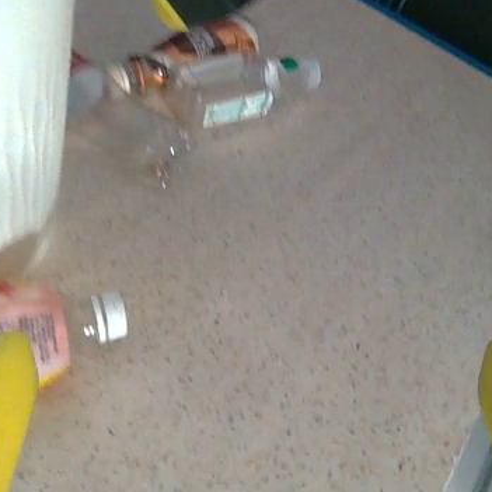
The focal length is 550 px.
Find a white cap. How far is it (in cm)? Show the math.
Pixel: (110, 307)
Edge pixels: (107, 293), (113, 341)
Apparent size = √((113 - 107)² + (341 - 293)²) = 48 px
Real size ≈ 2.9 cm
Distance from the camera = focal length × real size / apparent size = 550 × 2.9 / 48 = 33.2 cm
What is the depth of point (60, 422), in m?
0.335
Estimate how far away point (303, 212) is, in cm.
49.8
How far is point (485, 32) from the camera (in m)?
0.758
